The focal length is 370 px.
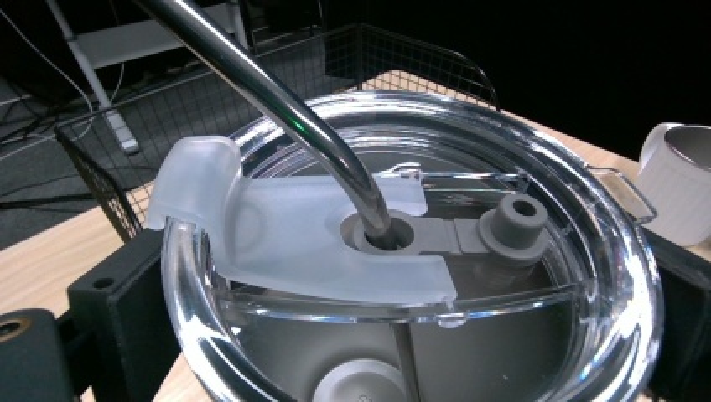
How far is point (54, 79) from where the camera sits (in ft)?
5.615

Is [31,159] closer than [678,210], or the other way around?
[678,210]

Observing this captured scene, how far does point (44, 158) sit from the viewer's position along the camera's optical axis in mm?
1566

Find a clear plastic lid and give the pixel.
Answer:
(411, 277)

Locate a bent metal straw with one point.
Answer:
(277,101)

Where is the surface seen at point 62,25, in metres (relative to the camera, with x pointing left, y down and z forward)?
(1.190, -0.714, 1.469)

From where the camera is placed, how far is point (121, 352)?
0.063 metres

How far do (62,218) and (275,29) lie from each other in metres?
1.784

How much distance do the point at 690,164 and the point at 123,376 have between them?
486mm

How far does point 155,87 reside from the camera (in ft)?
6.683

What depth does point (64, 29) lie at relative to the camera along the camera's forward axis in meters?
1.478

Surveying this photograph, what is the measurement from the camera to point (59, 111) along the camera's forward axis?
1820 millimetres

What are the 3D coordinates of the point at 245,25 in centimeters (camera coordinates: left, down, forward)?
(60.7, -96.9, 200.0)

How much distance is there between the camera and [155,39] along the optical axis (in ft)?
5.841

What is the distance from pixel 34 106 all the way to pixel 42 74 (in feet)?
0.808

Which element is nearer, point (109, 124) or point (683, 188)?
point (683, 188)

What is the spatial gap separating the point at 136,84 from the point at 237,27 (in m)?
0.683

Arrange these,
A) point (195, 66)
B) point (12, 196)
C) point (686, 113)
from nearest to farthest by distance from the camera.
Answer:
1. point (686, 113)
2. point (12, 196)
3. point (195, 66)

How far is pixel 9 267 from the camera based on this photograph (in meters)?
0.377
